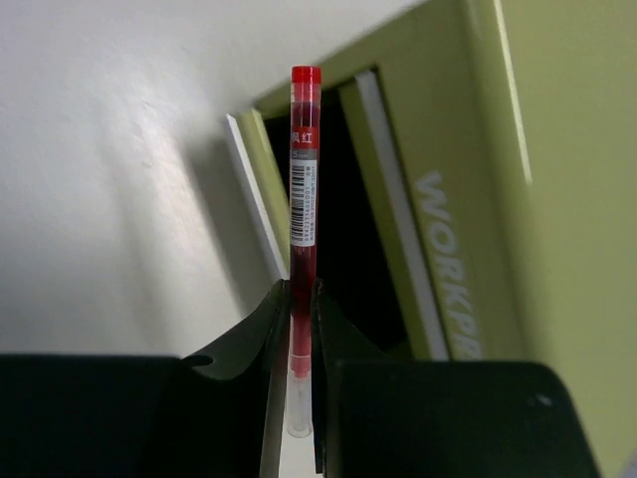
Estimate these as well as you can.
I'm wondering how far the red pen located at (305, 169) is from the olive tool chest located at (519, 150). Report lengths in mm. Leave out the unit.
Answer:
93
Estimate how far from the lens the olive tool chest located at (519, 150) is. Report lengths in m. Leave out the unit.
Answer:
0.157
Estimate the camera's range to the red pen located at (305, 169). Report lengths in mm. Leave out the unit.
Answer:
125
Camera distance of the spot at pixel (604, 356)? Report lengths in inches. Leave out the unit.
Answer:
8.1
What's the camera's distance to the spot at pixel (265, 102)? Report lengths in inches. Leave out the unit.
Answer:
11.6
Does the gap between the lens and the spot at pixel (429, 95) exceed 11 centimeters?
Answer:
yes
